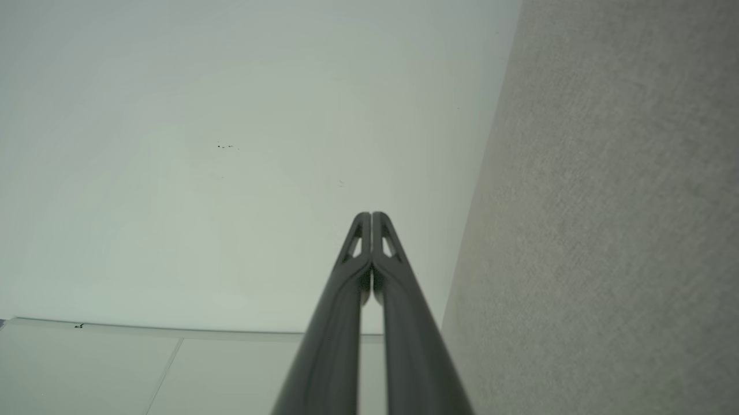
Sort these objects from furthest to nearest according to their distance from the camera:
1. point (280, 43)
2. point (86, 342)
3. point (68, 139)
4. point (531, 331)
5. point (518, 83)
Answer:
1. point (86, 342)
2. point (68, 139)
3. point (280, 43)
4. point (518, 83)
5. point (531, 331)

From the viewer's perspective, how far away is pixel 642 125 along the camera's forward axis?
0.463 feet

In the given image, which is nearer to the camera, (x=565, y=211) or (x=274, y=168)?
(x=565, y=211)

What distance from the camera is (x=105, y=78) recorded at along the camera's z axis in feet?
1.737

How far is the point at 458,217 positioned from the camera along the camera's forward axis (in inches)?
27.34

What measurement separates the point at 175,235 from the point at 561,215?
86.5 cm

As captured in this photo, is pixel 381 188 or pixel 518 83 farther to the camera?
pixel 381 188

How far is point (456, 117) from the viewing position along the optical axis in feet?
1.821

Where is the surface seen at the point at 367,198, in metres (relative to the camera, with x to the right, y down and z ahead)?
(-0.001, -0.015, 0.673)

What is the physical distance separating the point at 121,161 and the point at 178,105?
8.86 inches

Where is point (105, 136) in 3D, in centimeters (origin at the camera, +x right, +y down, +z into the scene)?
(-57.6, -15.0, 59.8)

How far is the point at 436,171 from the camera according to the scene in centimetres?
62.5

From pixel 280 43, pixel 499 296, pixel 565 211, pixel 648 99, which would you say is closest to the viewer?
pixel 648 99

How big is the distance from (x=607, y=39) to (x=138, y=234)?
39.00 inches

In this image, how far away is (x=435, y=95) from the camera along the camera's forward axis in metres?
0.533

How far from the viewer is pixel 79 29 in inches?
18.88

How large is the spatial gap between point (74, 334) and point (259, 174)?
0.878 m

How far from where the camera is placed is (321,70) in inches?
20.28

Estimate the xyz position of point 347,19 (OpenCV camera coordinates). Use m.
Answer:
(-0.033, -0.312, 0.468)

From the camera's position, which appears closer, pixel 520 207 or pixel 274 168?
pixel 520 207

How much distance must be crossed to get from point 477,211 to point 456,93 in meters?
0.262

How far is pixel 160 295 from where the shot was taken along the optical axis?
901 mm

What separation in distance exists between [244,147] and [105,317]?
3.226ft
